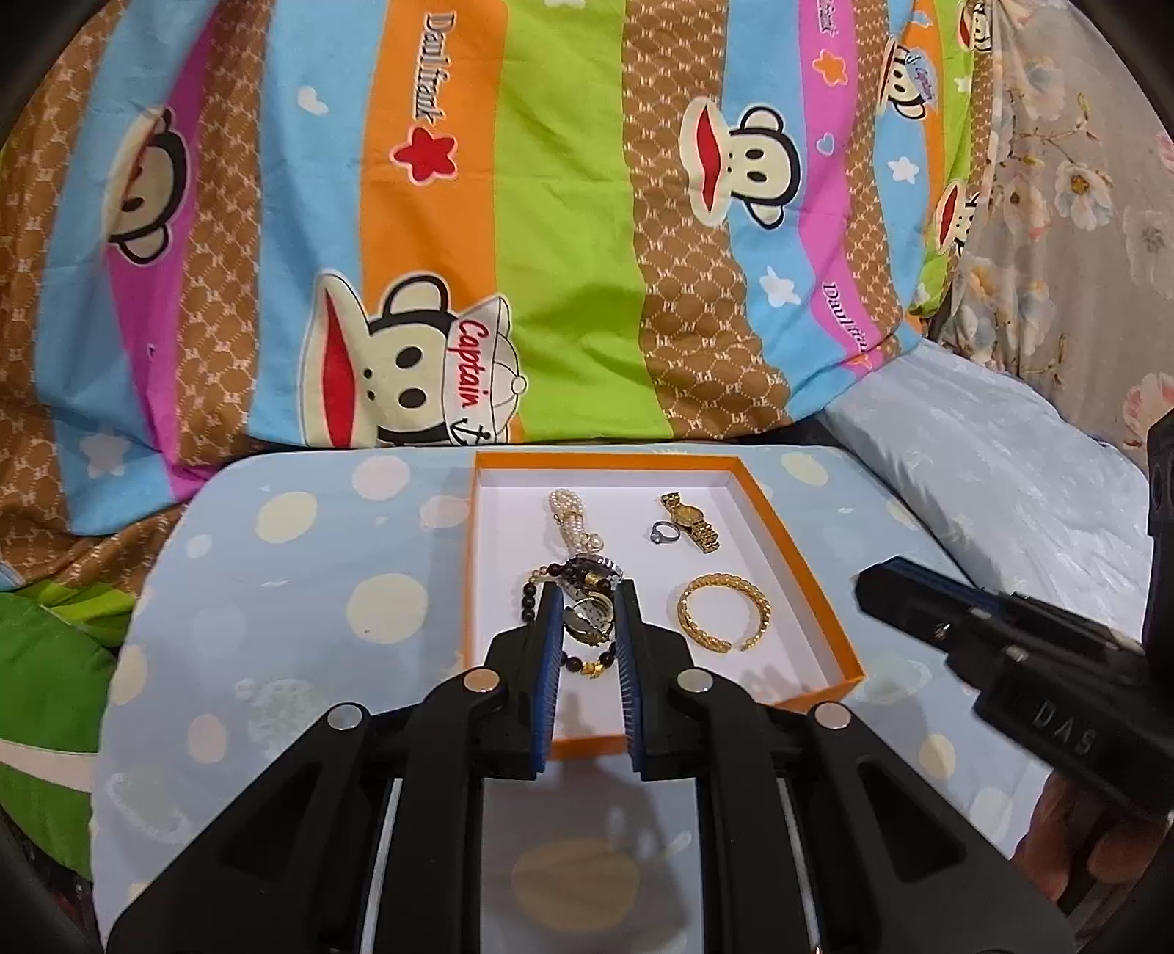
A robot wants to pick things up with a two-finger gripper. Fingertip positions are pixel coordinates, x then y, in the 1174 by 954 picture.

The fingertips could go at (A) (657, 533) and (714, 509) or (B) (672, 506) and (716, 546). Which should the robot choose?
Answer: A

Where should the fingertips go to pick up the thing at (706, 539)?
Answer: [[668, 532], [705, 510]]

